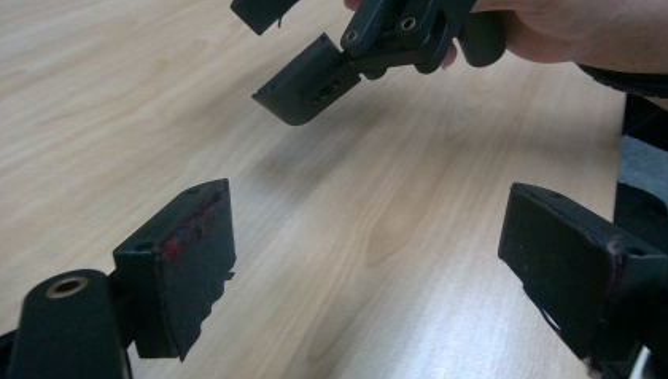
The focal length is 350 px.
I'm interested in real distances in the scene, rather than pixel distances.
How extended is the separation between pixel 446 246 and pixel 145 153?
19.9 centimetres

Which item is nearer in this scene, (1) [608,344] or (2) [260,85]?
(1) [608,344]

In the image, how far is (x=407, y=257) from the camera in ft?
0.67

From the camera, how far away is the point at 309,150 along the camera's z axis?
9.58 inches

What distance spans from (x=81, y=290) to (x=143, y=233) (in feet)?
0.04

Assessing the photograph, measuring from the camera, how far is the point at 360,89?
11.54 inches

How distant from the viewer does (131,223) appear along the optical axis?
0.627 ft

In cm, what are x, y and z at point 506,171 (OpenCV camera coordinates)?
(13.0, -1.4, 25.8)

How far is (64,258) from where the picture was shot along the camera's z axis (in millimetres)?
175

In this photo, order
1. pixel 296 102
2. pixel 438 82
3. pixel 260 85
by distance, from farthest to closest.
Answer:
pixel 438 82 > pixel 260 85 > pixel 296 102

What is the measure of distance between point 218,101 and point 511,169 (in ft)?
0.75

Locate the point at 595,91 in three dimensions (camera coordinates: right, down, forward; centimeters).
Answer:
(26.3, -9.8, 34.3)

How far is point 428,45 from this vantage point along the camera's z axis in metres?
0.12

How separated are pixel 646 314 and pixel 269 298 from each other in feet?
0.49

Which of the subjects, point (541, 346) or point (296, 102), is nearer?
point (296, 102)

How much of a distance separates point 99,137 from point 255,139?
100 mm

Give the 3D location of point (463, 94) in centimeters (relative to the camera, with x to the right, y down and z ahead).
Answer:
(11.7, -8.5, 30.9)

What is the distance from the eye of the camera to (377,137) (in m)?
0.26

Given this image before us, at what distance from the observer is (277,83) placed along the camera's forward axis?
13.8 cm

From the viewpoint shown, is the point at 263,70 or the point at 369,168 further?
the point at 263,70

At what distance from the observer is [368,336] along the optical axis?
0.565 feet

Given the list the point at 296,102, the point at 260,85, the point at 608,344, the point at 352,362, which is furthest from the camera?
the point at 260,85

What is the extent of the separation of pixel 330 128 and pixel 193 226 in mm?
199
